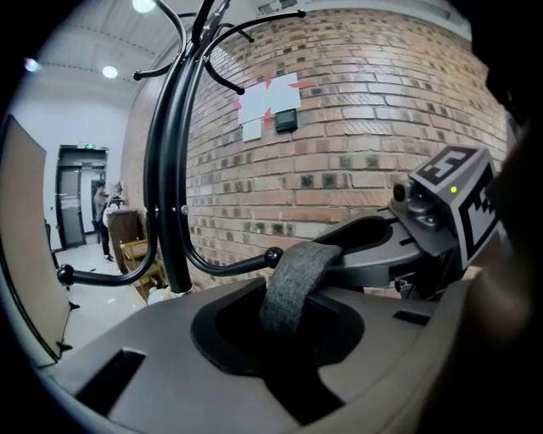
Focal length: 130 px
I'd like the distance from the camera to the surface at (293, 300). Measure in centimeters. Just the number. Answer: 8.2
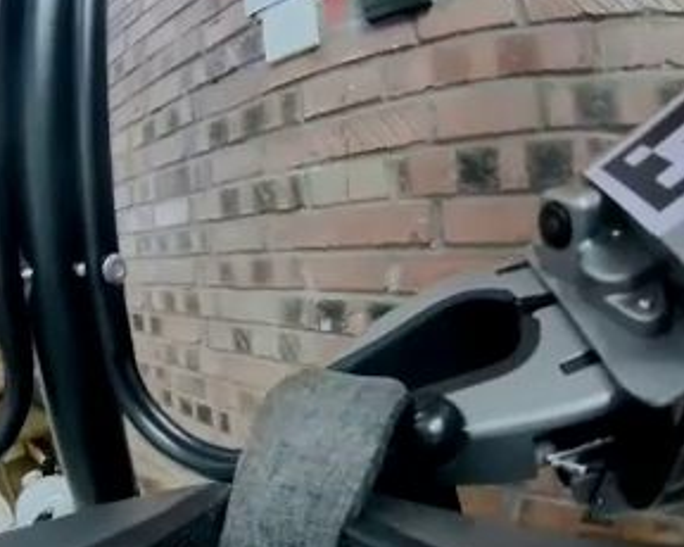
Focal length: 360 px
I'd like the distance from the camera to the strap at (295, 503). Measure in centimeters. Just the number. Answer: 7.9
